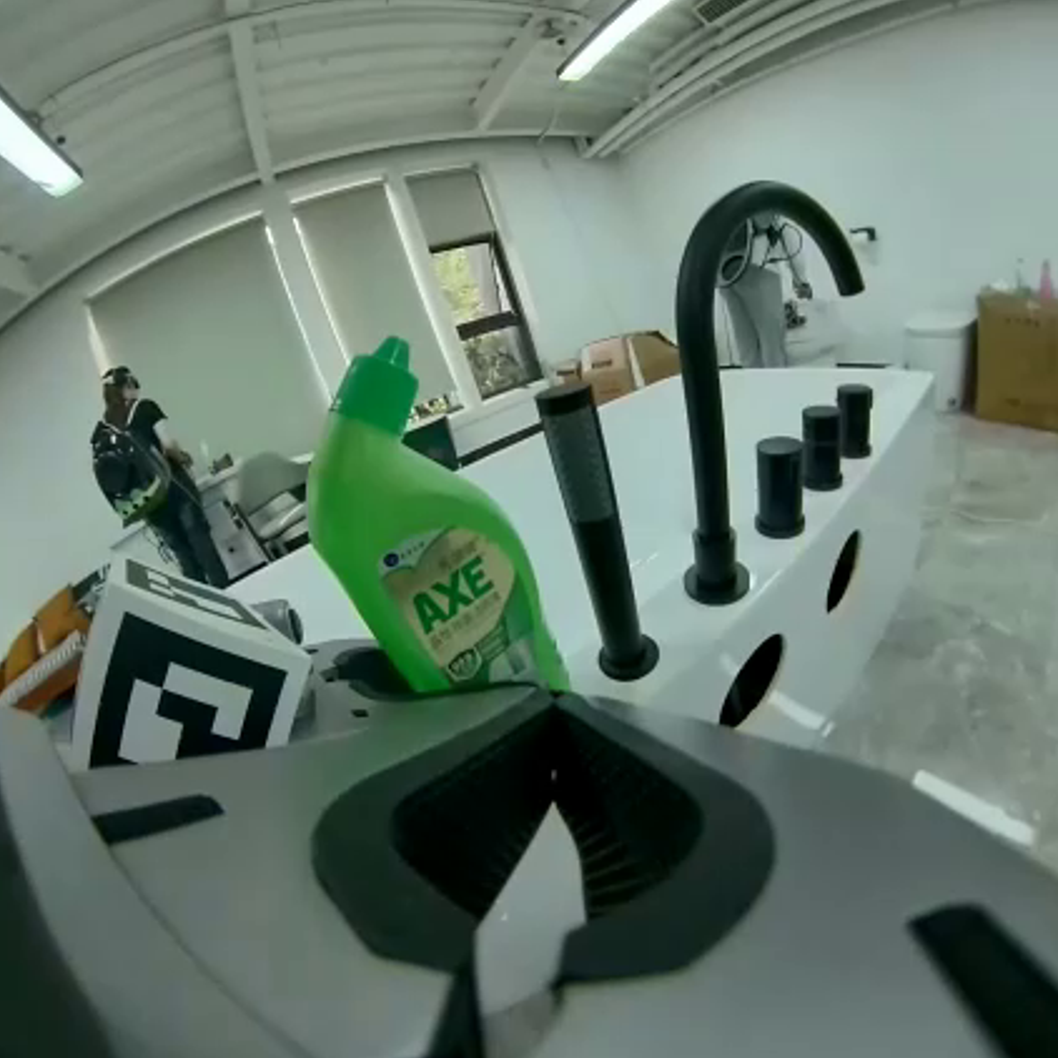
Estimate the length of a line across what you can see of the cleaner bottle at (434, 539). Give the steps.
Actual size ≈ 7.2 cm
Edge pixels: (345, 592), (494, 504)
Apparent size = √((494 - 345)² + (592 - 504)²) = 173 px
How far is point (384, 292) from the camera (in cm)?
259.3
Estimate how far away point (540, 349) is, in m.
3.234
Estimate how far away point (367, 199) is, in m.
2.292
